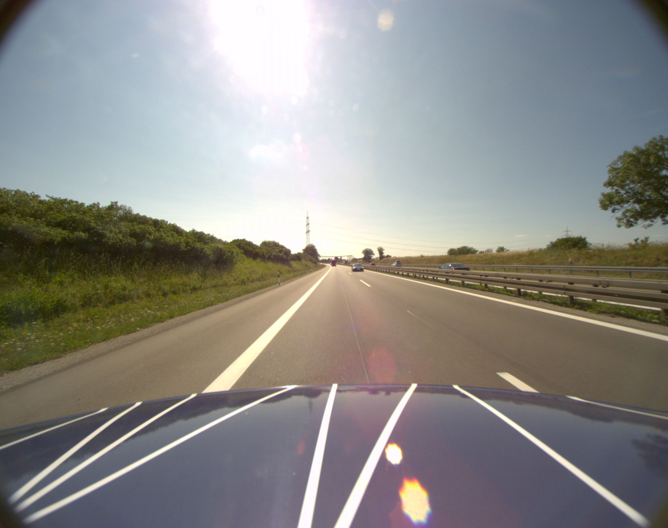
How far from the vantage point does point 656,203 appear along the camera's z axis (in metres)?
18.0

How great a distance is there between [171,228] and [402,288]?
16037 millimetres

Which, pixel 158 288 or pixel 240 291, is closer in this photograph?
pixel 158 288

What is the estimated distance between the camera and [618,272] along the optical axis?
16867 millimetres

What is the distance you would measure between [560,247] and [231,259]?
3809 centimetres

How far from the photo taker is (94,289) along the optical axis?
27.1ft

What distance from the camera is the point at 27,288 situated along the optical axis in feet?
22.5

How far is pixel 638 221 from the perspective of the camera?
19.2 m

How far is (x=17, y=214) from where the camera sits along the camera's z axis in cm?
864

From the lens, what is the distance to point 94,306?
7848 millimetres

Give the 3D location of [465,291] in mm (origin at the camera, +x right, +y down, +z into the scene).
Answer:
(6740, 1292, 12143)

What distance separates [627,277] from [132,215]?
34.0 metres

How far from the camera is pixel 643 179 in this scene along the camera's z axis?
1790cm

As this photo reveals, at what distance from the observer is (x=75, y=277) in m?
8.69

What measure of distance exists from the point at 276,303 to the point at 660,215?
28097mm

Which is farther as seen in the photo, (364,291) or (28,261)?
(364,291)

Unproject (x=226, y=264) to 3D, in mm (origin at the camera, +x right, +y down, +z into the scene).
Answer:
(-9799, -195, 21104)

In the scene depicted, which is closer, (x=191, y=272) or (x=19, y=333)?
(x=19, y=333)

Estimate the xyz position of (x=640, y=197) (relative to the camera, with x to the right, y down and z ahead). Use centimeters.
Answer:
(2368, -532, 1821)

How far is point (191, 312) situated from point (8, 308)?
14.3ft

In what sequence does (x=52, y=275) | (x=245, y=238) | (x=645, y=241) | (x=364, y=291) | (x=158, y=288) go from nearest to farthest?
(x=52, y=275)
(x=158, y=288)
(x=364, y=291)
(x=645, y=241)
(x=245, y=238)

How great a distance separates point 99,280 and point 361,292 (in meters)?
11.4

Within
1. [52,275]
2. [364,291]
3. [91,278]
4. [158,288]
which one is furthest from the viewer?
[364,291]
